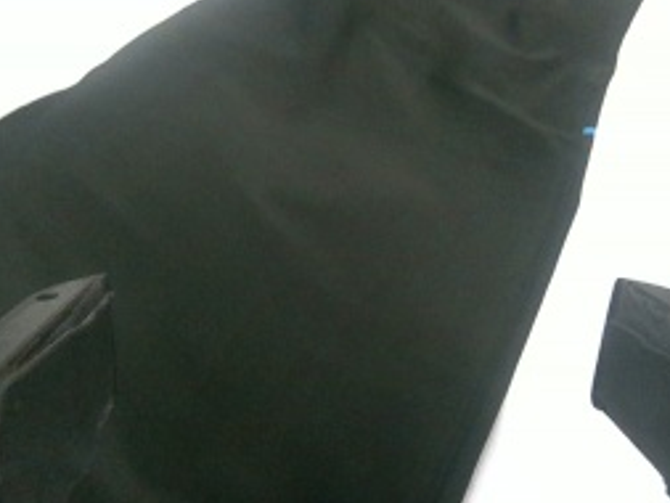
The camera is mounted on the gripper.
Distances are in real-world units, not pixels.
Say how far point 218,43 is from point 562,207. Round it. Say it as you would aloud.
Sixteen centimetres
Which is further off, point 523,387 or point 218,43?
Point 218,43
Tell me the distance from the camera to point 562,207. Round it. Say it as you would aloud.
Twenty-two centimetres
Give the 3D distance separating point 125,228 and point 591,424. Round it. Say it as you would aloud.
Sixteen centimetres
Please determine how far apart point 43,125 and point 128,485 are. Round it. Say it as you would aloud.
Fourteen centimetres
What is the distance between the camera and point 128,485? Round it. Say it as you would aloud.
Fifteen centimetres
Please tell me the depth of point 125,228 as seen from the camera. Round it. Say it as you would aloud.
Nineteen centimetres
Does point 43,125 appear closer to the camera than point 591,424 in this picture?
No
